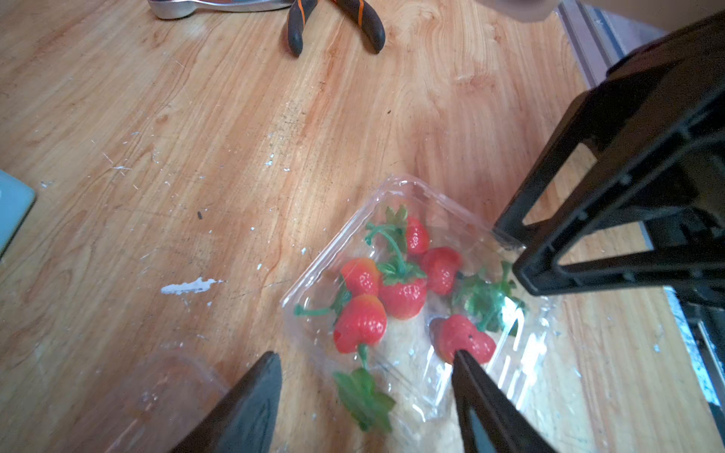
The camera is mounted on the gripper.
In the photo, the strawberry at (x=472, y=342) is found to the right of the gripper.
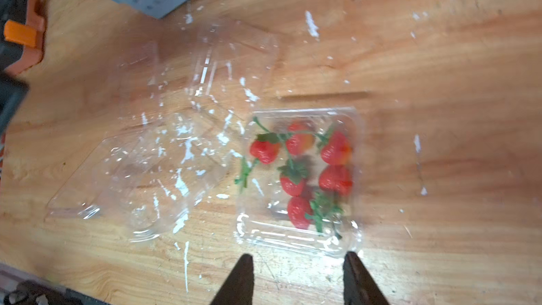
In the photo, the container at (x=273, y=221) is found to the left of the gripper.
